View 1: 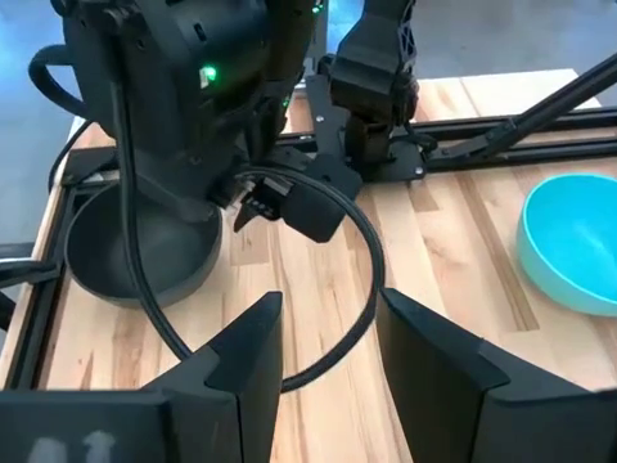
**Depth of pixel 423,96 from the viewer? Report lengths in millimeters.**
619 mm

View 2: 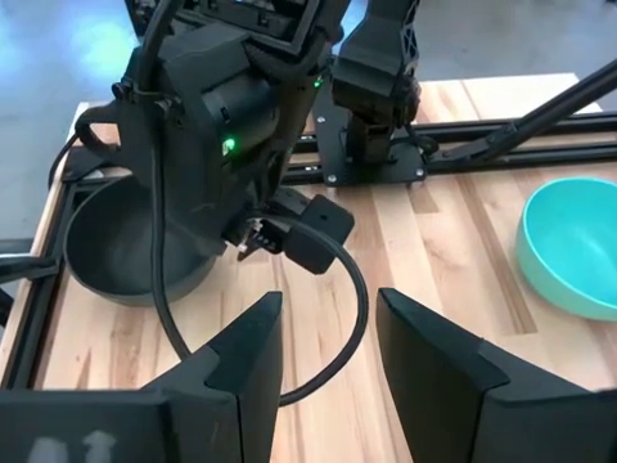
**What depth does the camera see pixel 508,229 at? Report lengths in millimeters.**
489 mm

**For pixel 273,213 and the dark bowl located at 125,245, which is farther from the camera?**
The dark bowl located at 125,245

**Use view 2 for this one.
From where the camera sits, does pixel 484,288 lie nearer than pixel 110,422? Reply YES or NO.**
NO

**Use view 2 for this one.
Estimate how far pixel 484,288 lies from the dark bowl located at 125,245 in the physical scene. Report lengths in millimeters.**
383 mm

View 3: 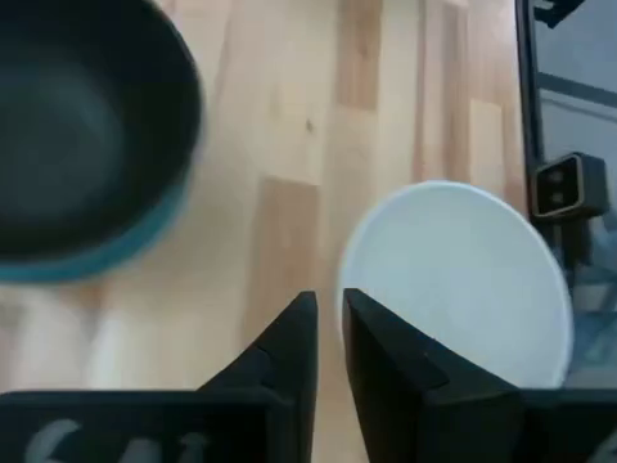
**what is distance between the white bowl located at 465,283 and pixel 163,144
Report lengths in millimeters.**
228 mm

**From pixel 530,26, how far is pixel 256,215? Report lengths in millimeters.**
344 mm

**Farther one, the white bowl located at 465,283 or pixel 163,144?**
The white bowl located at 465,283

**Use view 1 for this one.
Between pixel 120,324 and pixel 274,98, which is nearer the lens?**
Pixel 274,98

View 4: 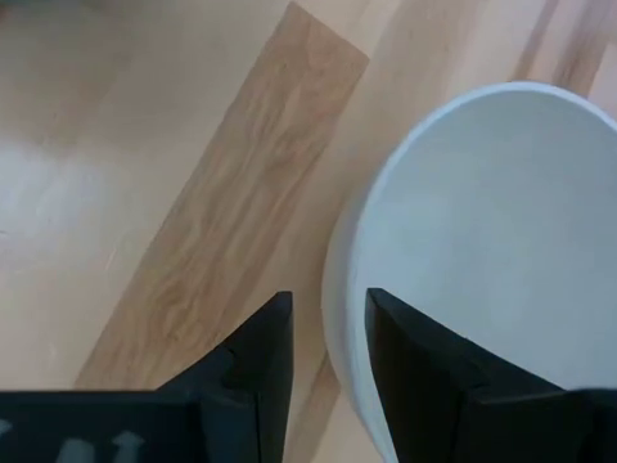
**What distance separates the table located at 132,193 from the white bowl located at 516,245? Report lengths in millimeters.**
172 mm

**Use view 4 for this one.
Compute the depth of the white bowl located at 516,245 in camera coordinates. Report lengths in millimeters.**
198 mm

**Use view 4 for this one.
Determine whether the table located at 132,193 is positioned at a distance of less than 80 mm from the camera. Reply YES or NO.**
NO

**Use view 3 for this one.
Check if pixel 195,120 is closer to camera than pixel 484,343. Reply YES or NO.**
YES

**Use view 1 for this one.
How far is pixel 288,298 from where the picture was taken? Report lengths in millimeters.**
435 mm

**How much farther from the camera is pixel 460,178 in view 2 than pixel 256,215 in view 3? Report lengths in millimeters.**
232 mm

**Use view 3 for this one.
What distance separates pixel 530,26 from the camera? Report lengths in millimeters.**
422 mm

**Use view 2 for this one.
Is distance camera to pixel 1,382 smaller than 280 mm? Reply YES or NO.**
NO

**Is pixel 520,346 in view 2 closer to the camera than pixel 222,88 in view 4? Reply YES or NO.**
NO

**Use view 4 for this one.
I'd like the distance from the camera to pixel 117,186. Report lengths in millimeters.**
159 mm

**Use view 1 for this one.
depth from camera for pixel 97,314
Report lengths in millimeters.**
419 mm

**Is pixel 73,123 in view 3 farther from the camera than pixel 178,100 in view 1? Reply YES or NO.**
YES

